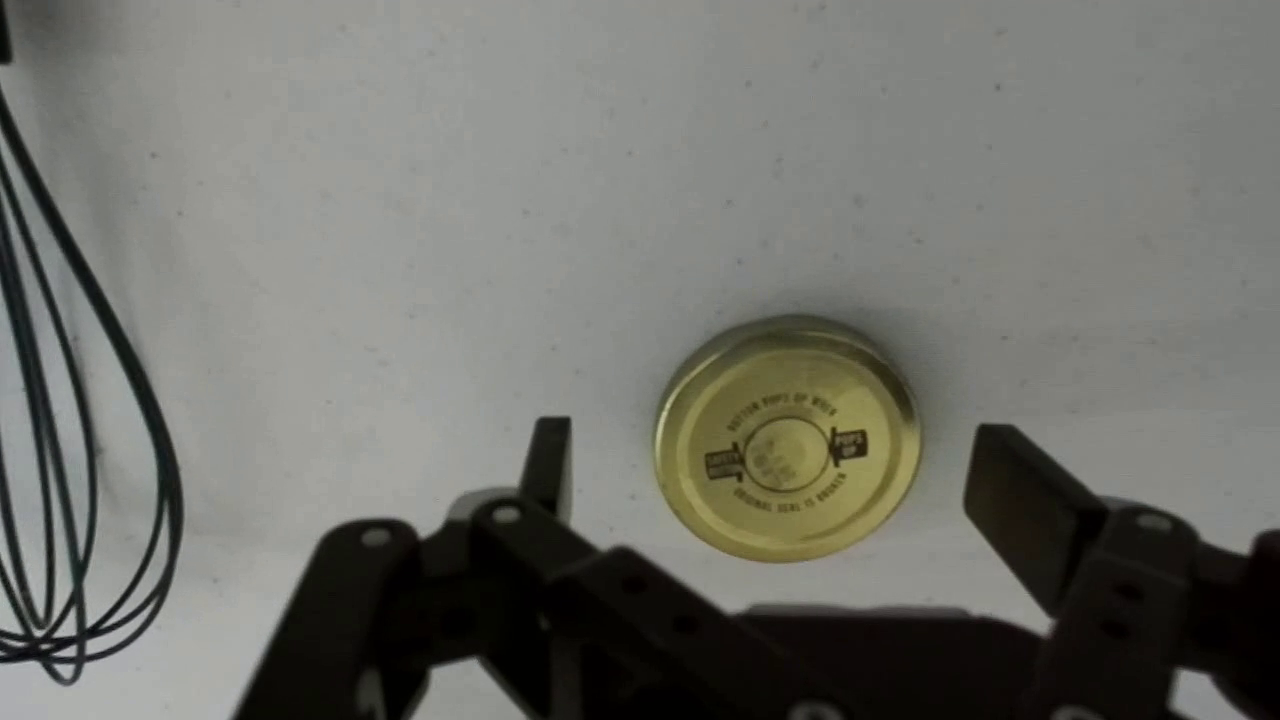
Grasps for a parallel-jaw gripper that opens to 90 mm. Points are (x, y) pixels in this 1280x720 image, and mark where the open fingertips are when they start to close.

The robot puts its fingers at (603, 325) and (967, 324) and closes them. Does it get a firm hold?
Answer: No

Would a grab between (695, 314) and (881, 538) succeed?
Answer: Yes

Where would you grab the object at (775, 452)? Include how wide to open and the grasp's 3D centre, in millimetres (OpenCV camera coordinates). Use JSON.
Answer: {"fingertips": [[620, 492], [956, 385]], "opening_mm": 89, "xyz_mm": [36, 20, 188]}

